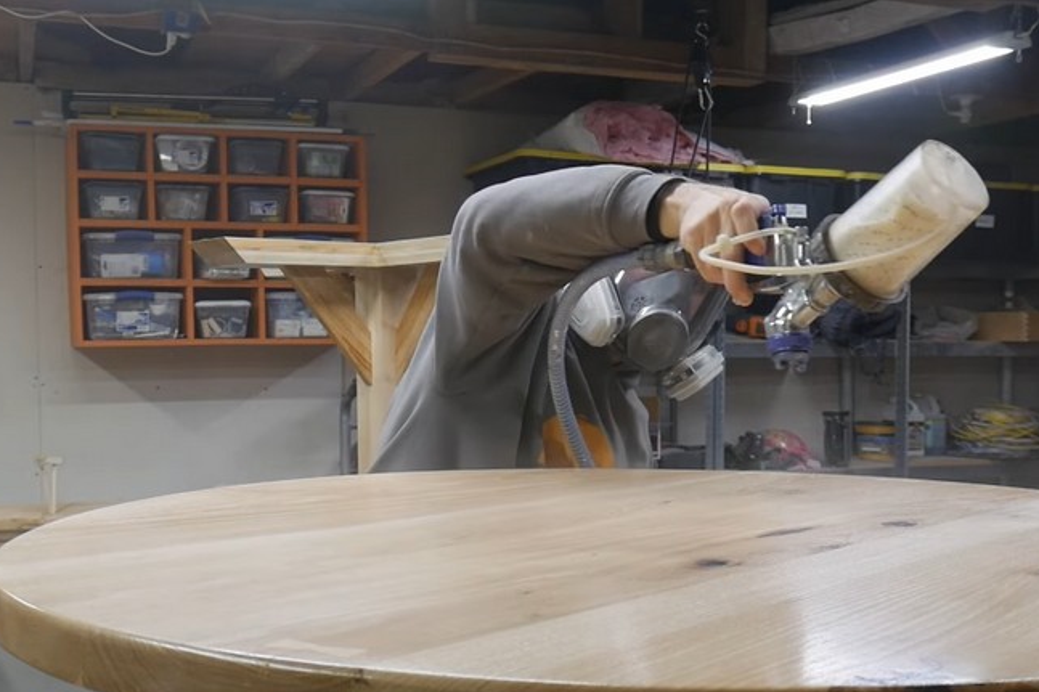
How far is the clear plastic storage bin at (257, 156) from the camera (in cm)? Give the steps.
Opposite edges: (228, 155), (286, 157)
Actual span ≈ 19.6 cm
Apparent span = √((286 - 228)² + (157 - 155)²) = 58 px
Focal length ≈ 1180 px
Depth = focal length · actual span / apparent span = 1180 · 19.6 / 58 = 398.8 cm
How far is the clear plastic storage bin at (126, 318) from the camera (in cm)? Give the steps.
Opposite edges: (83, 315), (181, 315)
Actual span ≈ 32.6 cm
Apparent span = 181 - 83 = 98 px
Depth = focal length · actual span / apparent span = 1180 · 32.6 / 98 = 392.5 cm
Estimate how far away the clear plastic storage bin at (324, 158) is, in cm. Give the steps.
Opposite edges: (298, 160), (350, 160)
Actual span ≈ 18.1 cm
Apparent span = 350 - 298 = 52 px
Depth = focal length · actual span / apparent span = 1180 · 18.1 / 52 = 410.7 cm
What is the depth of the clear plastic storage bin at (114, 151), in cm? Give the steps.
Opposite edges: (76, 150), (144, 153)
Actual span ≈ 22.0 cm
Apparent span = √((144 - 76)² + (153 - 150)²) = 68 px
Depth = focal length · actual span / apparent span = 1180 · 22.0 / 68 = 381.8 cm
